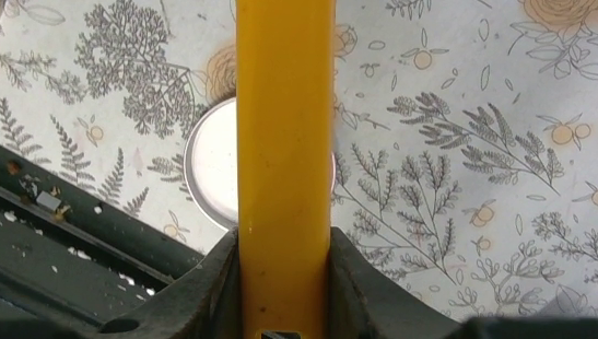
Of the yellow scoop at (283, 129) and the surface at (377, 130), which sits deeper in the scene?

The surface at (377, 130)

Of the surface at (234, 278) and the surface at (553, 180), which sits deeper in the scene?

The surface at (553, 180)

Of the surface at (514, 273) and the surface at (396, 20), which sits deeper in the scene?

The surface at (514, 273)

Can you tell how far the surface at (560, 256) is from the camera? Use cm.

Around 28.9 cm

